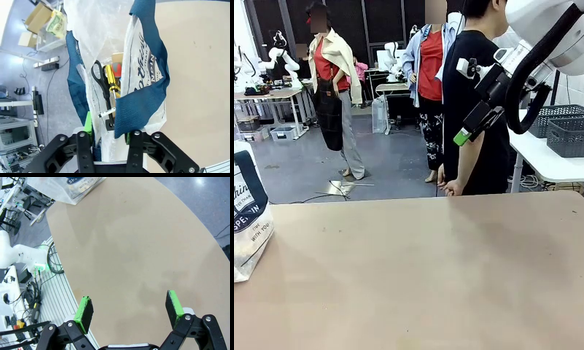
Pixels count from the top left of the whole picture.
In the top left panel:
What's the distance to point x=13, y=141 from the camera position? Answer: 1560 mm.
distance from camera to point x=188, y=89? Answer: 349 mm.
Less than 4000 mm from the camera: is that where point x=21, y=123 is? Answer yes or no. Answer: Yes.
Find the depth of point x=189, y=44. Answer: 349 mm.
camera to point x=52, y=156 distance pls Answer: 80 mm.
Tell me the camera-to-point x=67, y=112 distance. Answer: 1648 mm.
